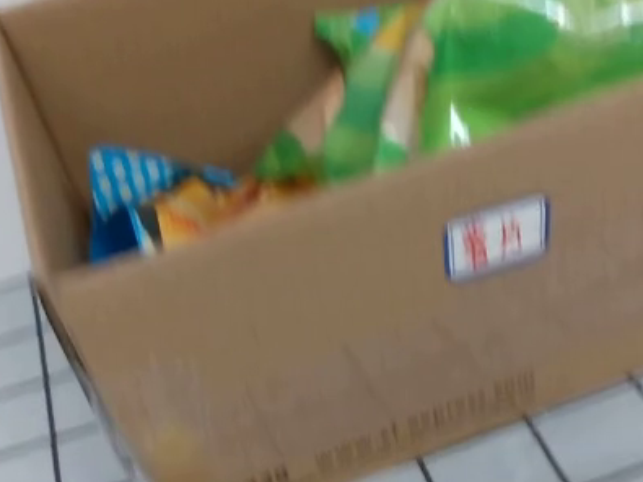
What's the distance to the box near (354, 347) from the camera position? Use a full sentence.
The distance from the camera to the box near (354, 347) comes out to 339 mm.
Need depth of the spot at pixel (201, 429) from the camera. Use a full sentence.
The spot at pixel (201, 429) sits 339 mm from the camera.
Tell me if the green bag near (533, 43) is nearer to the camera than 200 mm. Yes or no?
No.
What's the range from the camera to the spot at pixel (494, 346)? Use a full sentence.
From the viewpoint of this photo, the spot at pixel (494, 346) is 368 mm away.
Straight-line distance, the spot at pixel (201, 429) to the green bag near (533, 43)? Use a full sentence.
The distance from the spot at pixel (201, 429) to the green bag near (533, 43) is 180 mm.
